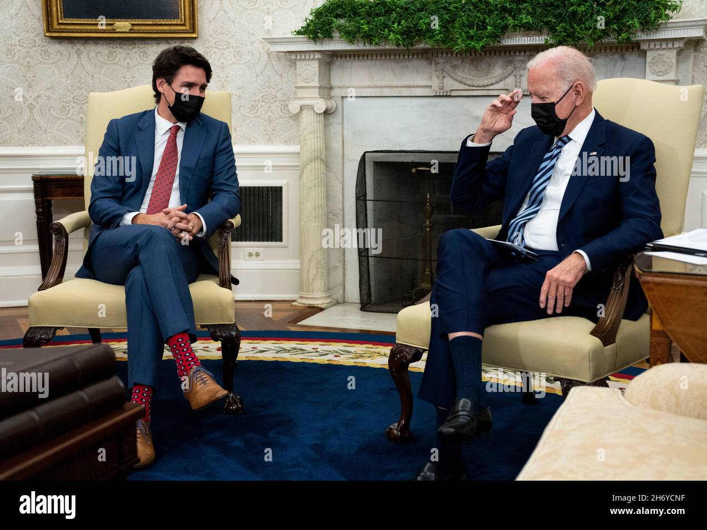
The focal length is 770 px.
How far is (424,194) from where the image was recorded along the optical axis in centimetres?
463

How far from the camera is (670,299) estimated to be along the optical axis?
179 centimetres

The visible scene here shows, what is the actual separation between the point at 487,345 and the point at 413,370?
1.16 m

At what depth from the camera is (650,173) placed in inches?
93.9

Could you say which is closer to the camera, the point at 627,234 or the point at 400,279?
the point at 627,234

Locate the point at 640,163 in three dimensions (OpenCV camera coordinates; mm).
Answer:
(891, -314, 2386)

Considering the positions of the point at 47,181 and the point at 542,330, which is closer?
the point at 542,330

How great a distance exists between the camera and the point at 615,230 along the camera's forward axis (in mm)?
2277

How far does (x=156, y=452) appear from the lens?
249 centimetres

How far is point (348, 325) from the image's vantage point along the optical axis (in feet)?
14.0

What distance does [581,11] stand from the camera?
3.76 metres

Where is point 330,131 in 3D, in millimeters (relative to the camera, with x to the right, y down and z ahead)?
(-143, -820, 4726)

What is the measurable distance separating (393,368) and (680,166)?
1138 mm

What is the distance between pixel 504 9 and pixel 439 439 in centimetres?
266

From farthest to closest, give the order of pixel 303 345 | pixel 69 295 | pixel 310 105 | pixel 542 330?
1. pixel 310 105
2. pixel 303 345
3. pixel 69 295
4. pixel 542 330

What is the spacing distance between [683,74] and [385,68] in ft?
5.36

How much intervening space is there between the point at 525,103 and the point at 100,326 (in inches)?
105

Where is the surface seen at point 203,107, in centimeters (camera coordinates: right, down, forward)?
(-63, -67, 325)

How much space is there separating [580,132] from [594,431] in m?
1.49

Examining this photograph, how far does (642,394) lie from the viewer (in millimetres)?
1380

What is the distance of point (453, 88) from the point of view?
14.5ft

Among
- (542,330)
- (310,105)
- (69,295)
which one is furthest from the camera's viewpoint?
(310,105)

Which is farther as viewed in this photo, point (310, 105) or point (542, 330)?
point (310, 105)
